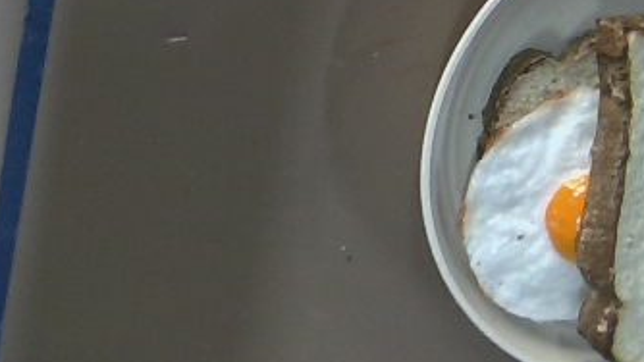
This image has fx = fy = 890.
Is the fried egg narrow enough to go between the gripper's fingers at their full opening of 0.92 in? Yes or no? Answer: no
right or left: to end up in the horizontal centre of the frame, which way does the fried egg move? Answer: left
